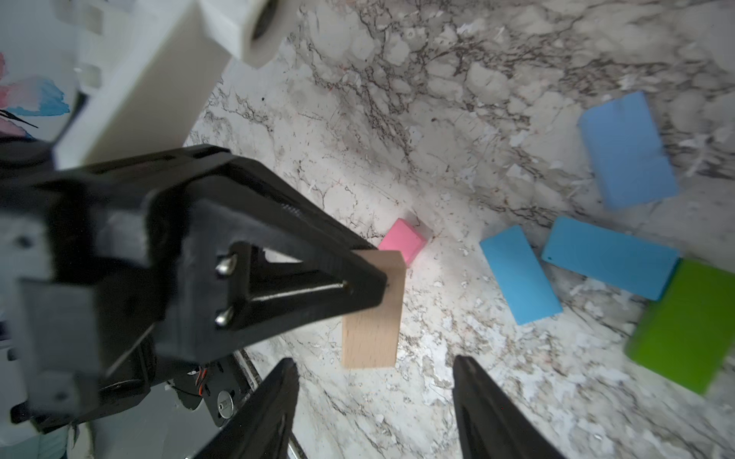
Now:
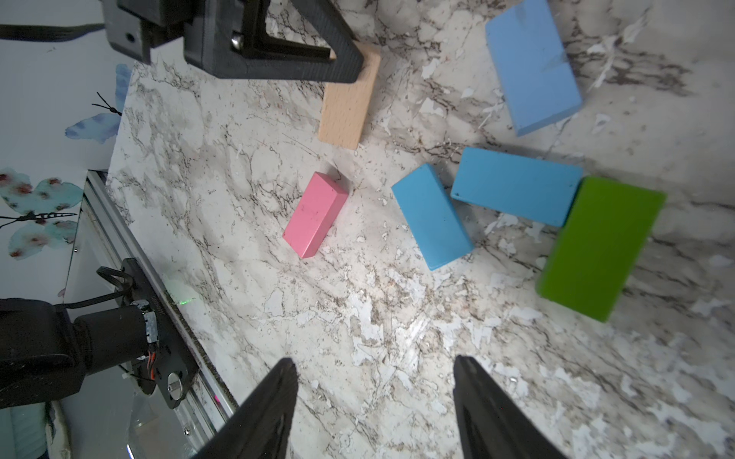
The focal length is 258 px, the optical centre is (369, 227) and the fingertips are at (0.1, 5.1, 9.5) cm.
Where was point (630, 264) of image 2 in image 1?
[728, 345]
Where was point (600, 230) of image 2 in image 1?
[697, 309]
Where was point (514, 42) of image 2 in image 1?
[612, 131]
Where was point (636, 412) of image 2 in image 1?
out of view
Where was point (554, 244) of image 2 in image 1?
[644, 313]
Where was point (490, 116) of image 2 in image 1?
[579, 189]
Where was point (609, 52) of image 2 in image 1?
[701, 147]
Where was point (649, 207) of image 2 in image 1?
out of view
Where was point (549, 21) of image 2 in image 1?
[647, 116]
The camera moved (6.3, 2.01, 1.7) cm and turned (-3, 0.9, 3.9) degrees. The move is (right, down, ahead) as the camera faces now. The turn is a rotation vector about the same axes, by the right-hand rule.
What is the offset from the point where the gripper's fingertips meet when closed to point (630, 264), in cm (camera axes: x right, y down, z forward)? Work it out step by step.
Match in image 1: (728, 345)
Lens distortion: small
With the camera's turn undone = (728, 345) rotated by (3, -0.9, -3.9) degrees = (716, 303)
Disparity in x = 716 - 630 = 86 px
Pixels from centre = 716 - 369 = 347 px
Depth = (focal length * move right - pixels from centre * move ahead) / disparity = (258 * 6.3 - 347 * 1.7) / 86 = (1625.4 - 589.9) / 86 = 1035.5 / 86 = 12.0 cm
Right of the camera = (x - centre x) * depth / focal length = (630 - 369) * 12.0 / 258 = 12.1 cm
Down from the camera = (y - centre y) * depth / focal length = (264 - 227) * 12.0 / 258 = 1.7 cm
Offset = (right, down, depth) - fingertips = (12.1, 1.7, 12.0) - (0.1, 5.1, 9.5) = (12.0, -3.4, 2.5) cm
Would the fingertips close on that exact spot? no
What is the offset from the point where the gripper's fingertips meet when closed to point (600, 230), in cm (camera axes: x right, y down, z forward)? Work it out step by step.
Match in image 1: (697, 309)
Lens distortion: small
With the camera's turn undone = (697, 309) rotated by (3, -0.9, -3.9) degrees = (687, 271)
Disparity in x = 687 - 600 = 87 px
Pixels from centre = 687 - 369 = 318 px
Depth = (focal length * move right - pixels from centre * move ahead) / disparity = (258 * 6.3 - 318 * 1.7) / 87 = (1625.4 - 540.6) / 87 = 1084.8 / 87 = 12.5 cm
Right of the camera = (x - centre x) * depth / focal length = (600 - 369) * 12.5 / 258 = 11.2 cm
Down from the camera = (y - centre y) * depth / focal length = (230 - 227) * 12.5 / 258 = 0.1 cm
Offset = (right, down, depth) - fingertips = (11.2, 0.1, 12.5) - (0.1, 5.1, 9.5) = (11.1, -5.0, 3.0) cm
Would the fingertips close on that exact spot? no
